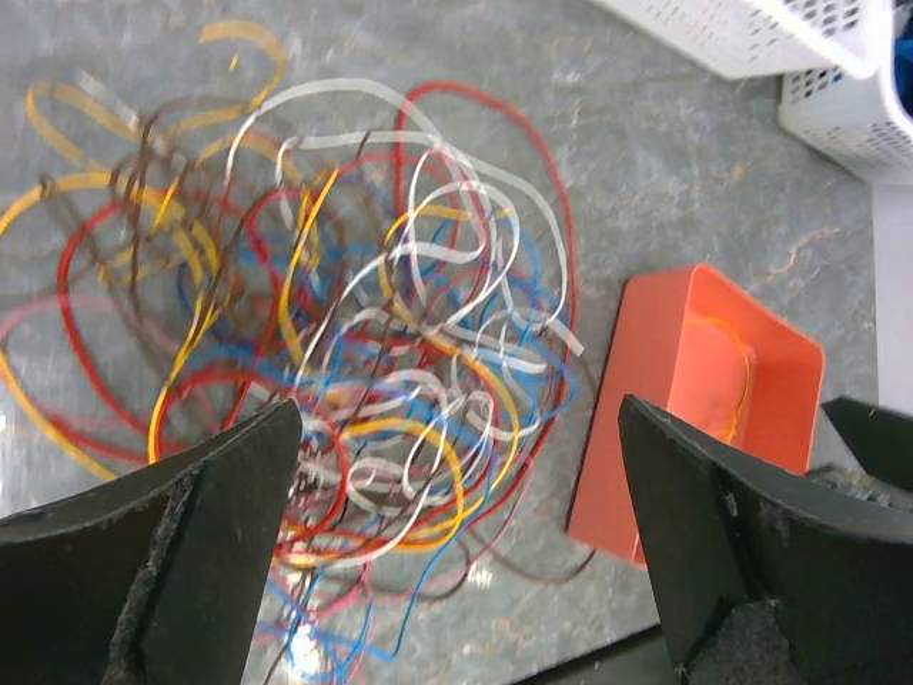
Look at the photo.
the white basket at (743,39) left/right of gripper	Right
sideways offset of the orange tray at (699,348) from fingertips	19 centimetres to the right
fingertip advance needed to reach the orange tray at (699,348)	21 centimetres
distance from camera to the white basket at (743,39)	39 centimetres
